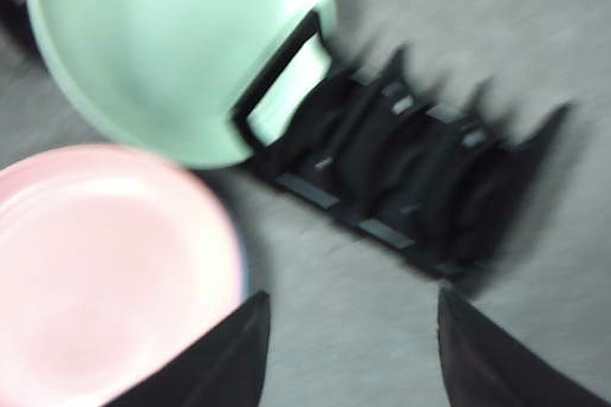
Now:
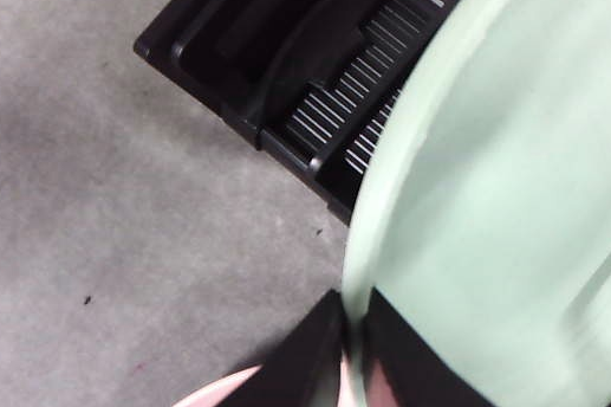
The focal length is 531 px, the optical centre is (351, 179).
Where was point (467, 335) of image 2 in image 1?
[137, 71]
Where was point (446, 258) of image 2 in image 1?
[112, 21]
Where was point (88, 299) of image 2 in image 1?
out of view
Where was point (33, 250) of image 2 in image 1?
out of view
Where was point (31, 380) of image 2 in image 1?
out of view
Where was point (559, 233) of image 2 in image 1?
[190, 29]
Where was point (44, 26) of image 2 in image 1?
out of view
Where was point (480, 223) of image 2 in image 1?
[130, 6]
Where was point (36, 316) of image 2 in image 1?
out of view
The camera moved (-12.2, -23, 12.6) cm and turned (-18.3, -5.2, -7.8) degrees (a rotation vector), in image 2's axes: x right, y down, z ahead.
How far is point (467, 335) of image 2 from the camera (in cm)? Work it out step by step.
In image 1: (137, 71)
Lens distortion: small
Corrected for the turn = (137, 71) rotated by (18.3, 5.2, 7.8) degrees = (197, -147)
Disparity in y = -147 - 335 = -482 px
Pixels from centre = -147 - 179 = -326 px
Depth = (focal length · move down - pixels from centre · move ahead) / disparity = (531 · (-23) - (-326) · 12.6) / (-482) = (-12213 - (-4107.6)) / (-482) = -8105.4 / (-482) = 16.8 cm
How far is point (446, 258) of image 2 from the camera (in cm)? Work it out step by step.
In image 1: (112, 21)
Lens distortion: small
Corrected for the turn = (112, 21) rotated by (18.3, 5.2, 7.8) degrees = (171, -214)
Disparity in y = -214 - 258 = -472 px
Pixels from centre = -214 - 179 = -393 px
Depth = (focal length · move down - pixels from centre · move ahead) / disparity = (531 · (-23) - (-393) · 12.6) / (-472) = (-12213 - (-4951.8)) / (-472) = -7261.2 / (-472) = 15.4 cm
